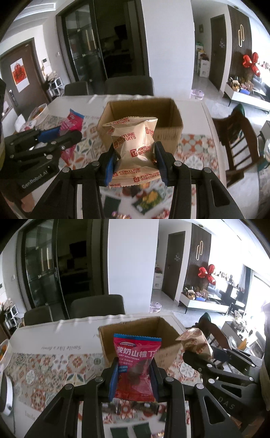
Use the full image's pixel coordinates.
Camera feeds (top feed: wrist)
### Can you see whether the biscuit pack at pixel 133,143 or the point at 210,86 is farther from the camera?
point at 210,86

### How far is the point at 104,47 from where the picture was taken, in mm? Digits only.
1357

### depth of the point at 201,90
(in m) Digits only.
2.150

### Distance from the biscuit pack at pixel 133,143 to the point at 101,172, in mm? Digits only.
40

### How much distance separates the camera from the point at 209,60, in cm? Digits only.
233.0

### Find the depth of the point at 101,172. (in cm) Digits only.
6.8

